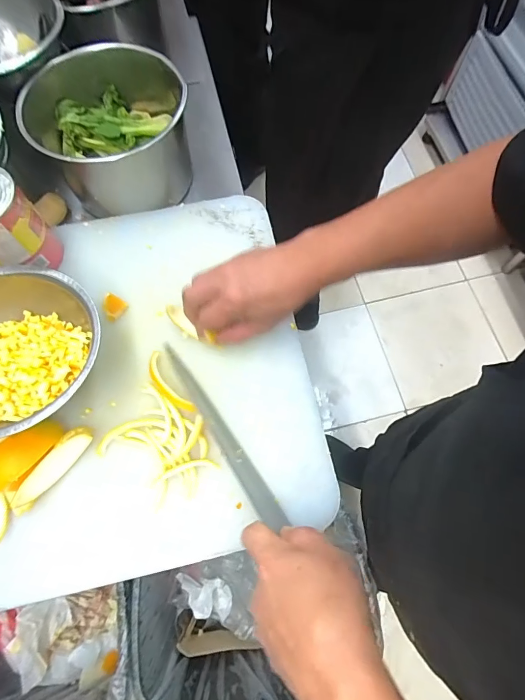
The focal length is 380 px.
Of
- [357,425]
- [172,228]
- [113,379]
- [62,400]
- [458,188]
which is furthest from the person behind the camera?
[357,425]

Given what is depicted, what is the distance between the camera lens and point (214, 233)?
45.5 cm

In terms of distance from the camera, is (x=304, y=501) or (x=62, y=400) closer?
(x=62, y=400)

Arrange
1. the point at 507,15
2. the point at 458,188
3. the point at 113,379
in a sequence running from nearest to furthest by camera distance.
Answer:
the point at 458,188, the point at 113,379, the point at 507,15

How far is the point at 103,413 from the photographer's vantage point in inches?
15.51

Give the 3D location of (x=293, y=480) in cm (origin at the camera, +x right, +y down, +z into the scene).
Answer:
(3.0, 12.7, 37.4)

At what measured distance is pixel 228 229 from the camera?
1.495 ft

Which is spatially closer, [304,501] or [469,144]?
[304,501]

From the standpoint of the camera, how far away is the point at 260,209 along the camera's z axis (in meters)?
0.461

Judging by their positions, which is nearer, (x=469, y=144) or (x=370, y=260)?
(x=370, y=260)

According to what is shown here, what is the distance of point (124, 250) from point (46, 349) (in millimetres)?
143

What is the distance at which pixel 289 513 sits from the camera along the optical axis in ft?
1.191

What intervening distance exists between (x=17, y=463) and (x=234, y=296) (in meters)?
0.250

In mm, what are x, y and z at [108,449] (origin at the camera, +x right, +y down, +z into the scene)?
(-153, 99, 380)

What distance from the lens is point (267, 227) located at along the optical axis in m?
0.455

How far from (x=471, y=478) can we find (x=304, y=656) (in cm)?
14.4

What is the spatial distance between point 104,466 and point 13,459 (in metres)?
0.079

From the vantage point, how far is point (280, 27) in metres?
0.595

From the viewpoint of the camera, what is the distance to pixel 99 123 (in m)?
0.454

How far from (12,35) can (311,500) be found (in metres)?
0.632

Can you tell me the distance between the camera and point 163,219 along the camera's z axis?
0.459 m

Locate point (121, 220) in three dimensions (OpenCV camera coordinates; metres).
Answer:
(-0.171, -0.156, 0.461)

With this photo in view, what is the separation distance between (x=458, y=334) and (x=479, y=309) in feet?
0.350
